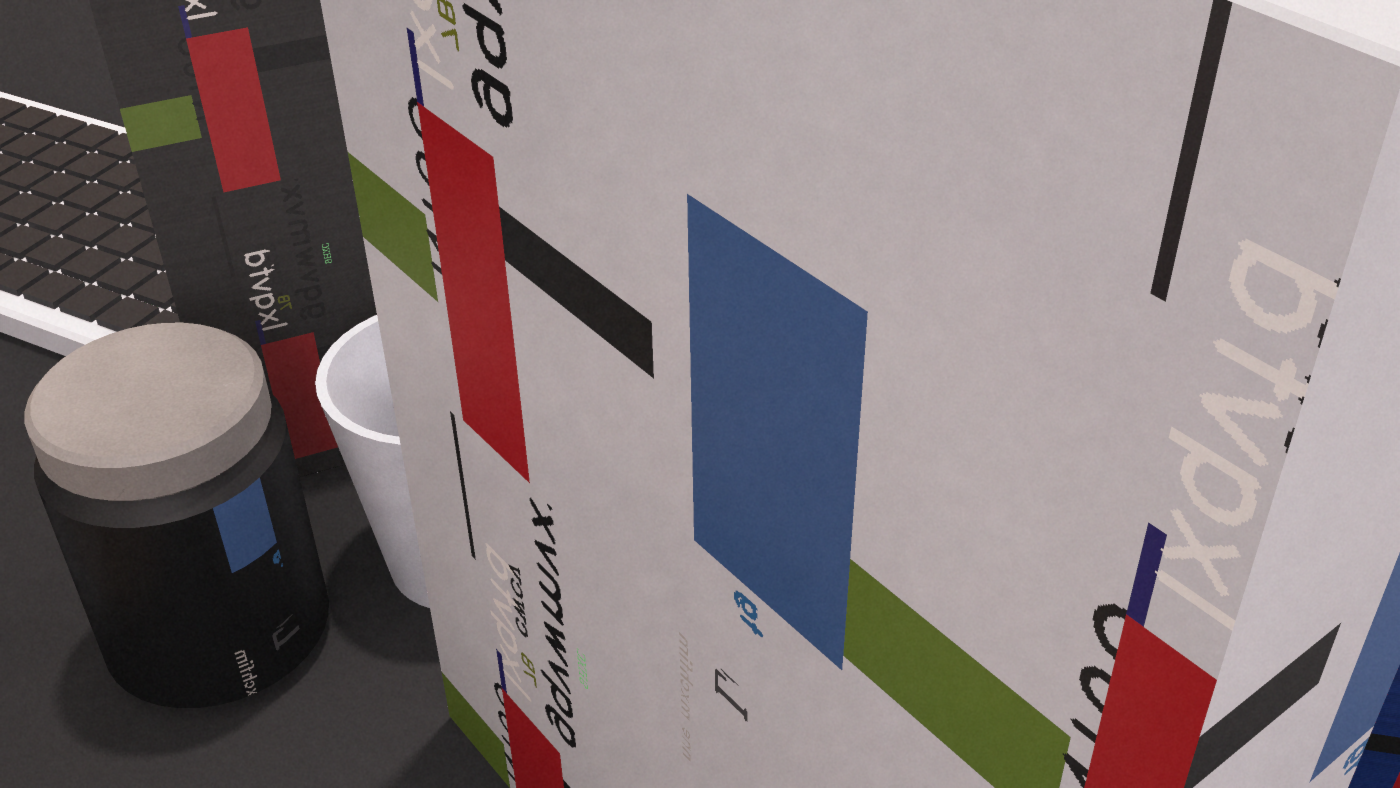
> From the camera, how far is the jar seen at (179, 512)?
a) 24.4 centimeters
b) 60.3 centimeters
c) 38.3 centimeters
c
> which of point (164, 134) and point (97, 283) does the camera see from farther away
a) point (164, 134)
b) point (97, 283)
b
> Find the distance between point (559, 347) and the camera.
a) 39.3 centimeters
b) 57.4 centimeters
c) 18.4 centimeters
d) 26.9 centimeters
d
